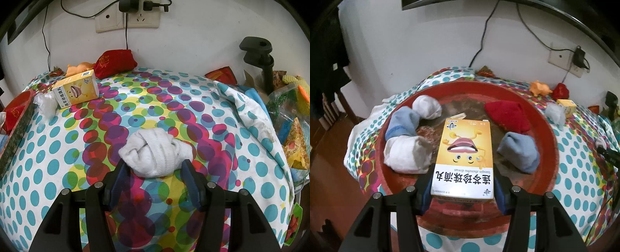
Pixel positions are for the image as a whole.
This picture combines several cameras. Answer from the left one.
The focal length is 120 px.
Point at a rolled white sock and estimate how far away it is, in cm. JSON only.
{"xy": [155, 152], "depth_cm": 10.5}
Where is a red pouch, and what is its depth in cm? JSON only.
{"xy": [114, 62], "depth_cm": 22.7}
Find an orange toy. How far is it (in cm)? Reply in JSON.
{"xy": [77, 69], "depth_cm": 22.1}
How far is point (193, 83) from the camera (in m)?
0.241
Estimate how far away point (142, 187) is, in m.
0.109
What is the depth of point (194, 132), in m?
0.154
